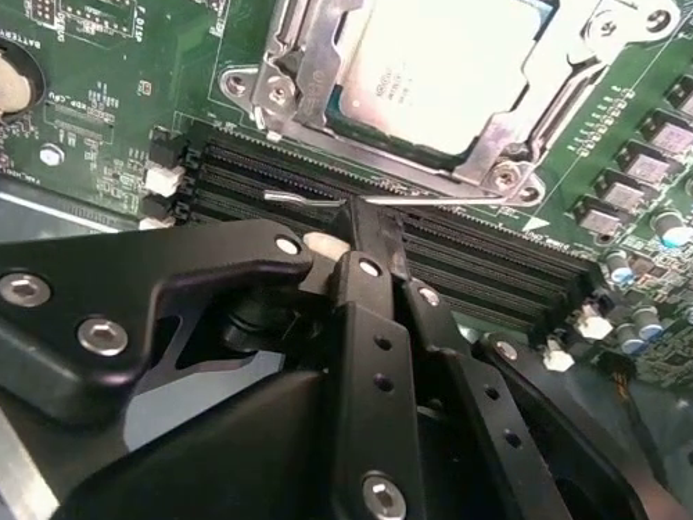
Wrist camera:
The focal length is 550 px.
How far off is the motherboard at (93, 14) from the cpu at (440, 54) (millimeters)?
95mm
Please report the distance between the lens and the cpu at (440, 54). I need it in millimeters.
139mm
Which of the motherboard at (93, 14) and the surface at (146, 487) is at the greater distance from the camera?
the motherboard at (93, 14)
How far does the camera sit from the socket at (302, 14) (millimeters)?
137mm
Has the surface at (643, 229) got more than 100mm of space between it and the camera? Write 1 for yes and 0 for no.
1
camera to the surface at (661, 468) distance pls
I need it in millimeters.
198mm
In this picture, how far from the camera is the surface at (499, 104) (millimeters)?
148mm
